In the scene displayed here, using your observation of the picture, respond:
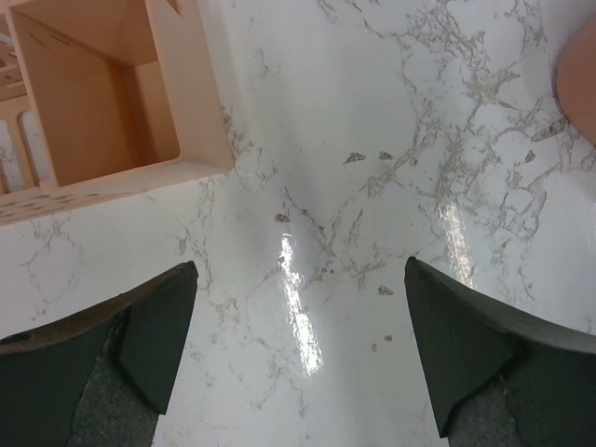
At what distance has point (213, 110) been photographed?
0.725 ft

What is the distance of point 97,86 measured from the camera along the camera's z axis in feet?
0.695

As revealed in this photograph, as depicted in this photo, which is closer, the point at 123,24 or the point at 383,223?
the point at 123,24

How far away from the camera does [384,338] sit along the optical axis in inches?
9.94

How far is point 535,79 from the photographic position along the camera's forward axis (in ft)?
0.750

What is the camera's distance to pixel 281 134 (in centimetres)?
24.3

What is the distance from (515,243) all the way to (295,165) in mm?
154

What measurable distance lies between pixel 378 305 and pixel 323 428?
0.327ft

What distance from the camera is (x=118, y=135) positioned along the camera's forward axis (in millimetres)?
226

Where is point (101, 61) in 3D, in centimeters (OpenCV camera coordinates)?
(-12.3, -10.0, 22.1)

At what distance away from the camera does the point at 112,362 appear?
8.4 centimetres

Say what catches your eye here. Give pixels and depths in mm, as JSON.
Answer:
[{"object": "peach file organizer", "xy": [113, 92], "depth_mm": 228}]

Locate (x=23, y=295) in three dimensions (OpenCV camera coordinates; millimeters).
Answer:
(-207, 53, 268)

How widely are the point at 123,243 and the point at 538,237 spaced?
0.284 meters

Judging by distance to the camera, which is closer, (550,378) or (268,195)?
(550,378)

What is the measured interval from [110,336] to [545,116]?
10.42 inches

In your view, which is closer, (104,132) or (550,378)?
(550,378)

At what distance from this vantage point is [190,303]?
0.141 m
